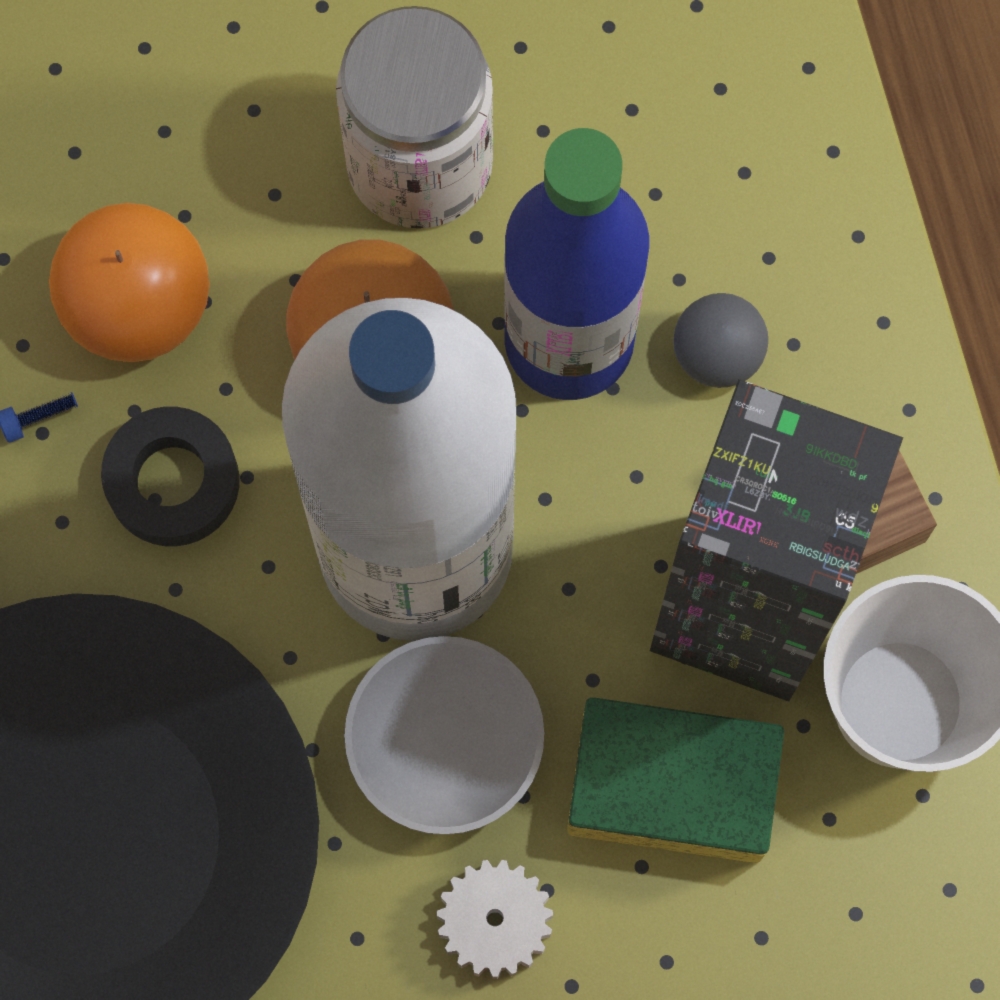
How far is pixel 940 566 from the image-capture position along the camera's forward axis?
1335mm

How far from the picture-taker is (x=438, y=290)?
130.9 centimetres

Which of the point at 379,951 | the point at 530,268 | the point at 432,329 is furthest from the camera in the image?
the point at 379,951

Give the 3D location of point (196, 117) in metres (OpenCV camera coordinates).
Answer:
(-0.142, -0.179, 1.385)

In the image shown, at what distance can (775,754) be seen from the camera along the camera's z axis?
1.276 metres

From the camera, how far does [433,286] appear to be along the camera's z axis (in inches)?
51.44

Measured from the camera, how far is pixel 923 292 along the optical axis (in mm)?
1365

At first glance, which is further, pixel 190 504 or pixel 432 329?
pixel 190 504

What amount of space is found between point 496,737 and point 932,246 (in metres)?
0.874

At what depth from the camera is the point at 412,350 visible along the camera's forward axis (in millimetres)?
1035

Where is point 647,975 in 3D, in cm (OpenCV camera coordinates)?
(6.4, 20.8, 129.2)

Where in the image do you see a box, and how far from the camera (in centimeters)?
[773,539], 110.8 centimeters

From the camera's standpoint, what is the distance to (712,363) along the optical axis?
132.0 centimetres

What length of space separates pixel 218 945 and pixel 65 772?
4.09 inches

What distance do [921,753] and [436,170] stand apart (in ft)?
1.098

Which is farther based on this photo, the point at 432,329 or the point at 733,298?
the point at 733,298

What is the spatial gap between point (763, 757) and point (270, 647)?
0.227 metres

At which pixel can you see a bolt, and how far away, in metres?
(17, 423), 1.335 metres

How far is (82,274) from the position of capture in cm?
130.2
